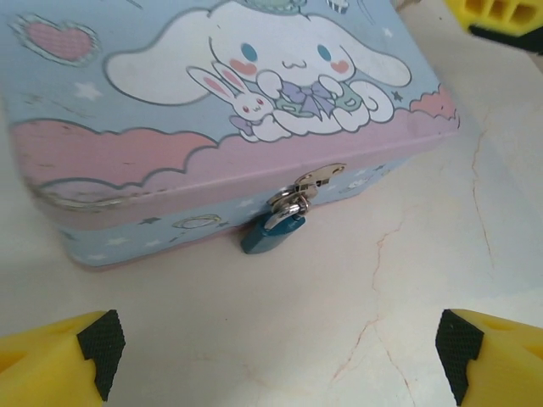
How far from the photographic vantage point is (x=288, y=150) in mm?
106

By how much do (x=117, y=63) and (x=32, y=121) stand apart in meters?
0.03

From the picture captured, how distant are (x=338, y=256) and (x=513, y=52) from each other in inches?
17.02

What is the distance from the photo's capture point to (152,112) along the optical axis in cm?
9.1

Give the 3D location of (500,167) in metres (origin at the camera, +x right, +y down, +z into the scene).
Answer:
(0.208, -0.032, 0.301)

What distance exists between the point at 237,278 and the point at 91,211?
0.309 feet

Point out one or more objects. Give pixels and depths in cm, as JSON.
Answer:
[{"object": "shiny metal hasp", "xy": [319, 178], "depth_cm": 12.8}, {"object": "worktop", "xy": [356, 322], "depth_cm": 17.6}, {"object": "tin box", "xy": [229, 110], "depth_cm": 10.3}, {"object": "padlock", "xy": [271, 234], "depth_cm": 15.1}]

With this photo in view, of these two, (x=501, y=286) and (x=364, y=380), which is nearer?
(x=364, y=380)

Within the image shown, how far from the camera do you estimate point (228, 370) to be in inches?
5.58

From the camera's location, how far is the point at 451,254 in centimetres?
22.7

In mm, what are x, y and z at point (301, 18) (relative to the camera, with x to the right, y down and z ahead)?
(12, -76, 137)

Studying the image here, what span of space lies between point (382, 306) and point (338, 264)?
0.114 ft

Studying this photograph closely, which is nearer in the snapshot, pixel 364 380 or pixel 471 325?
pixel 471 325

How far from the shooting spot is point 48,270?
0.428 ft

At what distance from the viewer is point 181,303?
14.5 centimetres

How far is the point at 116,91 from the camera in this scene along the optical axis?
89 millimetres

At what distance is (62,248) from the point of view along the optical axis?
135 millimetres

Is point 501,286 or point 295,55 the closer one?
point 295,55
